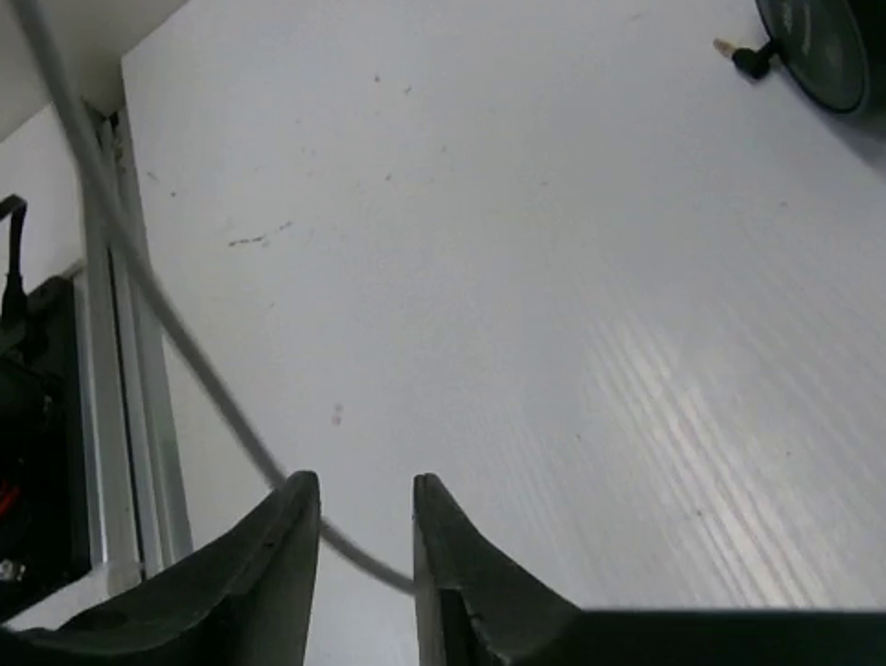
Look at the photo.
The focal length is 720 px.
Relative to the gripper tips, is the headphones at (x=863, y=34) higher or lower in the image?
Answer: higher
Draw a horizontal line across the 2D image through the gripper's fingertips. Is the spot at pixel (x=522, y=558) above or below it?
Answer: below
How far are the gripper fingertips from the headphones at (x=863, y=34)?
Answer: 19.2 centimeters
